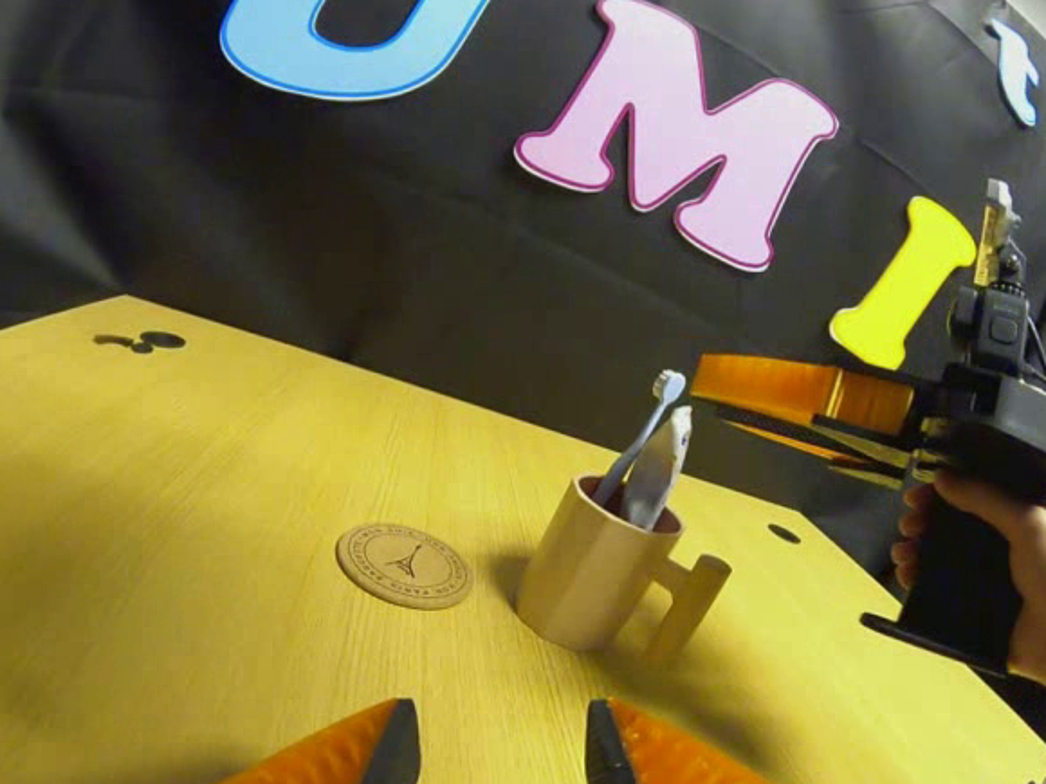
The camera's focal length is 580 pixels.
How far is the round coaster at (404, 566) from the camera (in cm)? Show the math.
Physical size ≈ 9.1 cm
Edges: (334, 549), (471, 584)
Apparent size = √((471 - 334)² + (584 - 549)²) = 141 px
Distance = focal length × physical size / apparent size = 580 × 9.1 / 141 = 37.4 cm
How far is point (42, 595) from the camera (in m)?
0.196
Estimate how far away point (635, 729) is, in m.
0.125
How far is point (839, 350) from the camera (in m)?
0.725
